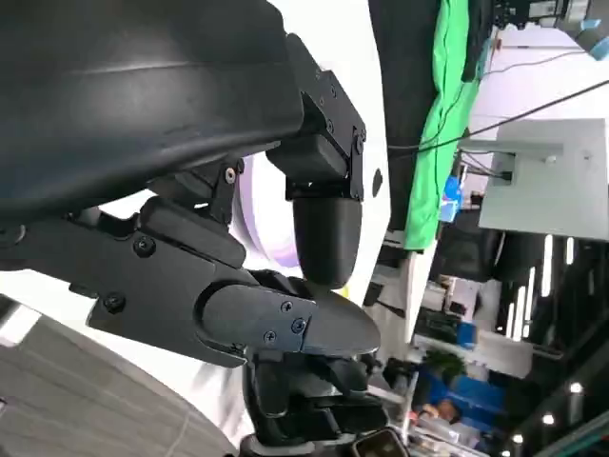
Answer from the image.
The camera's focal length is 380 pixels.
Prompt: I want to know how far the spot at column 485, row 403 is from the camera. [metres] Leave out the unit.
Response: 3.96

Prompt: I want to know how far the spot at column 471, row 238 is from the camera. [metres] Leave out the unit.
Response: 1.92

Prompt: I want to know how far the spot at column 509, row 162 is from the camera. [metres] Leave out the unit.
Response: 1.25

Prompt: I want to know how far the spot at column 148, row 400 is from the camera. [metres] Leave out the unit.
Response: 1.40

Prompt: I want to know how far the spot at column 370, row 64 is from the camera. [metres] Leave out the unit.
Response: 0.56

